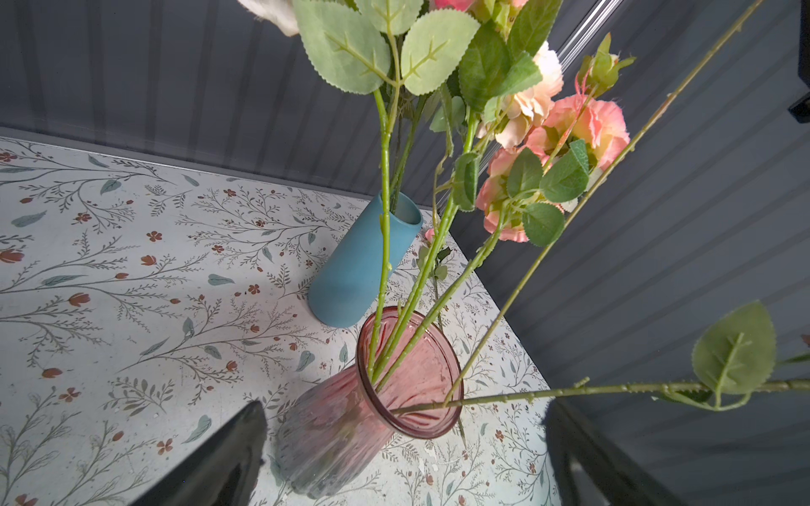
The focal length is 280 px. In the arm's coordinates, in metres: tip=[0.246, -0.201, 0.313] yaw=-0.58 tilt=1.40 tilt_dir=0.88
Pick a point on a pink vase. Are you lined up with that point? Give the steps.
Pink vase: at (338, 426)
Going straight down, the gripper lands: below the image
Error right in the image ≈ 0.040 m
Error up in the image ≈ 0.063 m
Image right, in the arm's axes = (cos(yaw), sin(yaw)) = (cos(-0.58), sin(-0.58)) = (0.836, -0.548)
Image up, in the arm's axes = (-sin(yaw), cos(yaw)) = (0.548, 0.836)
Move = error right · image right + error up · image up = 0.040 · (0.836, -0.548) + 0.063 · (0.548, 0.836) = (0.068, 0.031) m
New position = tip + move = (0.246, -0.201) + (0.068, 0.031) = (0.314, -0.170) m
Length of the move = √(0.068² + 0.031²) = 0.075 m
Lined up (within 0.02 m)? 0.075 ≥ 0.02, so no
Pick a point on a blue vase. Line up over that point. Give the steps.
Blue vase: at (344, 289)
Going straight down, the gripper lands: below the image
Error right in the image ≈ 0.028 m
Error up in the image ≈ 0.244 m
Image right, in the arm's axes = (cos(yaw), sin(yaw)) = (cos(-0.58), sin(-0.58)) = (0.836, -0.548)
Image up, in the arm's axes = (-sin(yaw), cos(yaw)) = (0.548, 0.836)
Move = error right · image right + error up · image up = 0.028 · (0.836, -0.548) + 0.244 · (0.548, 0.836) = (0.157, 0.189) m
New position = tip + move = (0.246, -0.201) + (0.157, 0.189) = (0.403, -0.012) m
Length of the move = √(0.157² + 0.189²) = 0.246 m
Lined up to begin with (within 0.02 m)? 0.246 ≥ 0.02, so no
